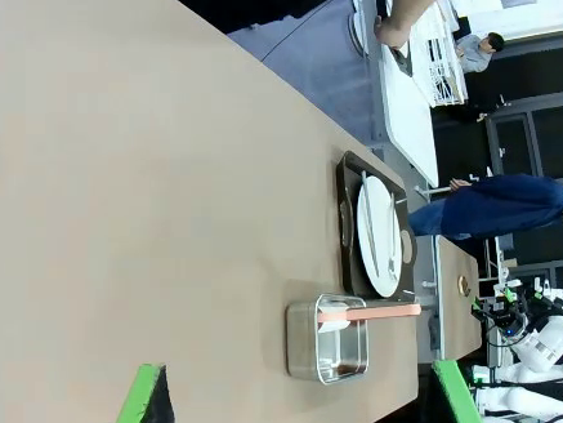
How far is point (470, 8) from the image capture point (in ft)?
11.77

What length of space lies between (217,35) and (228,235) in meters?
0.27

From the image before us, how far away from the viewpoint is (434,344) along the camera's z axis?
78.48 inches

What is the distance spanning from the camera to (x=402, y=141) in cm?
136.4

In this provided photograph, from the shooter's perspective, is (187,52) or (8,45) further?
(187,52)

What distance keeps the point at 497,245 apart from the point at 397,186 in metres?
3.21

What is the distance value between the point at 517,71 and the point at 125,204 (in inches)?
172.80

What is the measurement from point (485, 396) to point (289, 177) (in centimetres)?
174.8

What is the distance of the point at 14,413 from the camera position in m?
0.29

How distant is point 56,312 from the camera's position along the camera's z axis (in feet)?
1.14

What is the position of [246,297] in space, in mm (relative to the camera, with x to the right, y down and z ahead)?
(-44, 106, 575)

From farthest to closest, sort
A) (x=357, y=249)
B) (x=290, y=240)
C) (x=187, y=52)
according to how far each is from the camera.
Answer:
(x=357, y=249) > (x=290, y=240) > (x=187, y=52)

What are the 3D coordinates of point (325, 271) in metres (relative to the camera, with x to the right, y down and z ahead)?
(0.073, 0.100, 0.773)

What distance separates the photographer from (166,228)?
1.562ft

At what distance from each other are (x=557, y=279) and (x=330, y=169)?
143.91 inches

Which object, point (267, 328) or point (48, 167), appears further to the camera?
point (267, 328)

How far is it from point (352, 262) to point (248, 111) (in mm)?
359

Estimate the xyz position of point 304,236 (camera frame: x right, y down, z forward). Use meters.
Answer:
(0.036, 0.039, 0.731)

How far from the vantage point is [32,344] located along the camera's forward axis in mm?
322

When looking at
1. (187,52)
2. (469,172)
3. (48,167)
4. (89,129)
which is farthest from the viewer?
(469,172)

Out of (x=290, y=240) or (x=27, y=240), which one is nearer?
(x=27, y=240)

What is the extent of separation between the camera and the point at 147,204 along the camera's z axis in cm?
45.7

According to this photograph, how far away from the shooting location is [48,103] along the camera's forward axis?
36.8 cm
